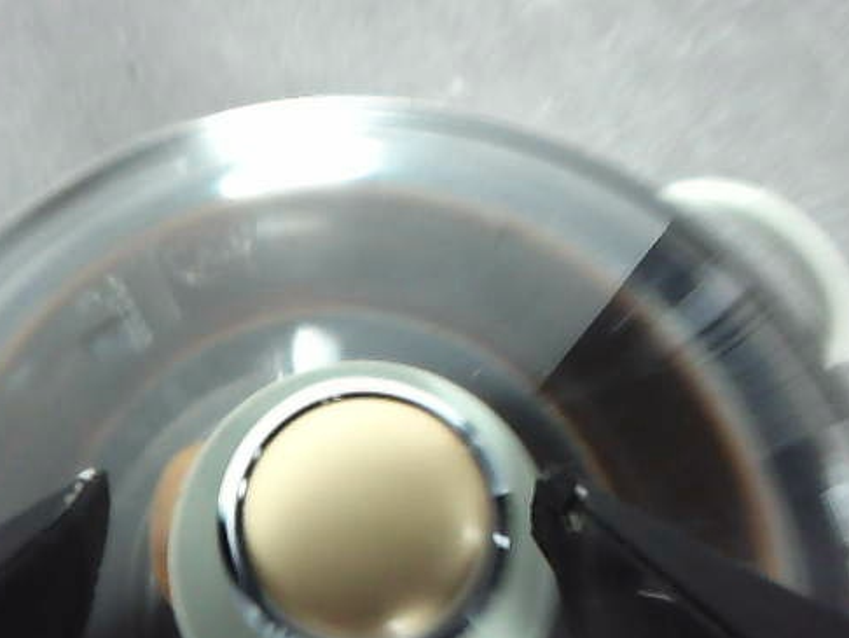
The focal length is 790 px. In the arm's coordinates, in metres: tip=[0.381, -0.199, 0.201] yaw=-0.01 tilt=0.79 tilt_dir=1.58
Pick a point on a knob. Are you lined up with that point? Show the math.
Knob: at (367, 528)
Where the gripper would land if lowered vertically: (325, 495)
Offset right in the image ≈ 0.006 m
Offset up in the image ≈ -0.007 m
Image right, in the arm's axes = (cos(yaw), sin(yaw)) = (cos(-0.01), sin(-0.01)) = (1.000, -0.010)
Image up, in the arm's axes = (-sin(yaw), cos(yaw)) = (0.010, 1.000)
Move = offset right × image right + offset up × image up = 0.006 × (1.000, -0.010) + (-0.007) × (0.010, 1.000) = (0.006, -0.007) m
Goal = tip + move = (0.381, -0.199) + (0.006, -0.007) = (0.387, -0.206) m
Length of the move = √(0.006² + (-0.007)²) = 0.009 m
Lined up (within 0.02 m)? 0.009 < 0.02, so yes
